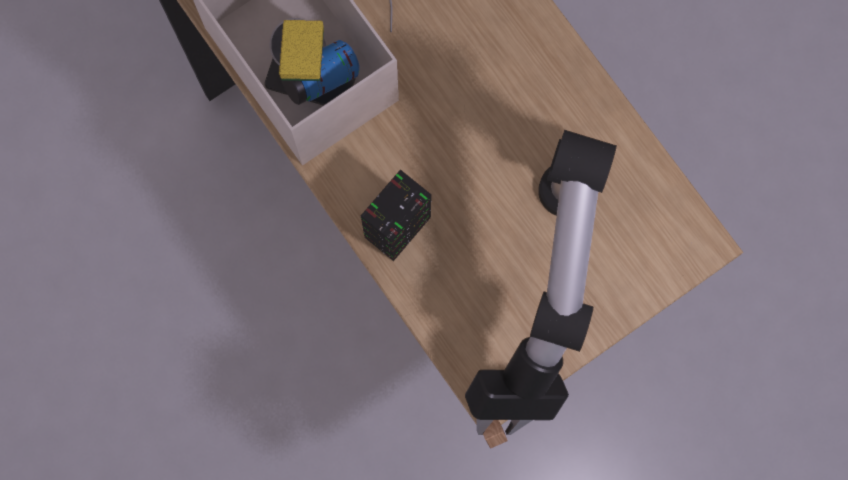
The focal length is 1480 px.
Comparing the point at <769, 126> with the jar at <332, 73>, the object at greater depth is the point at <769, 126>.
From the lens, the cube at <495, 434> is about 228 cm away.
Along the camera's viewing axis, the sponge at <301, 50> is 237 cm out.
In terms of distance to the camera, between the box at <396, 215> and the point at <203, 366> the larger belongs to the point at <203, 366>.
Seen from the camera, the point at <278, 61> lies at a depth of 247 cm.
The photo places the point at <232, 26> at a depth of 257 cm.
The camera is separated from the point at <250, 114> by 348 cm.
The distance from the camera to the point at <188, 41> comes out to 309 cm.
